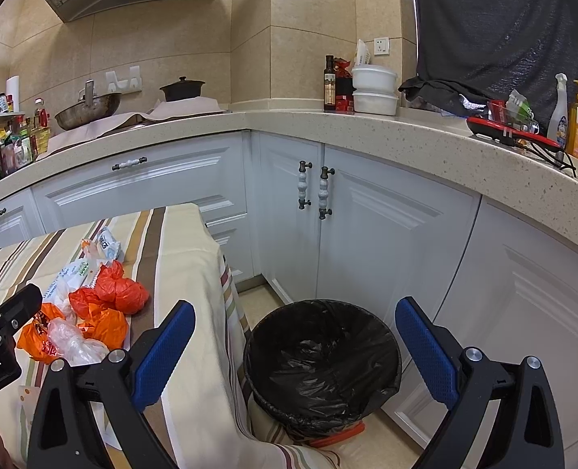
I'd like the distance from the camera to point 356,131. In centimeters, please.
37.0
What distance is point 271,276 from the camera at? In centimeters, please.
99.9
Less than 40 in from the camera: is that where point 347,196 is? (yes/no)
Yes
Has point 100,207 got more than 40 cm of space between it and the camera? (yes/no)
Yes
